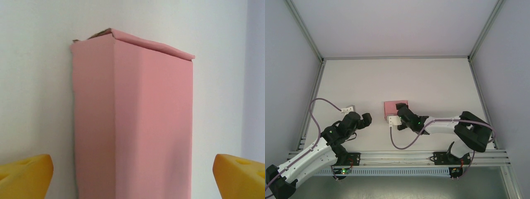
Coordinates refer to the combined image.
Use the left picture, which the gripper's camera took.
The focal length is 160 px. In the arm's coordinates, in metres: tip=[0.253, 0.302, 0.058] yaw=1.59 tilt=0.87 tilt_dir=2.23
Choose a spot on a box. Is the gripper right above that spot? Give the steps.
Box: pixel (132, 124)
Spot straight below the gripper: (132, 160)
Gap right in the image ≈ -0.001 m
Gap up in the image ≈ 0.021 m
Image right, in the arm's axes = (cos(yaw), sin(yaw)) = (cos(1.59), sin(1.59)) = (-0.019, 1.000)
Image up, in the arm's axes = (-sin(yaw), cos(yaw)) = (-1.000, -0.019)
Move = gap right × image right + gap up × image up = -0.001 × (-0.019, 1.000) + 0.021 × (-1.000, -0.019) = (-0.021, -0.001) m
New position = tip + move = (0.253, 0.302) + (-0.021, -0.001) = (0.232, 0.301) m
Distance to move = √((-0.021)² + (-0.001)²) = 0.021 m
Lined up (within 0.02 m)? 0.021 ≥ 0.02, so no
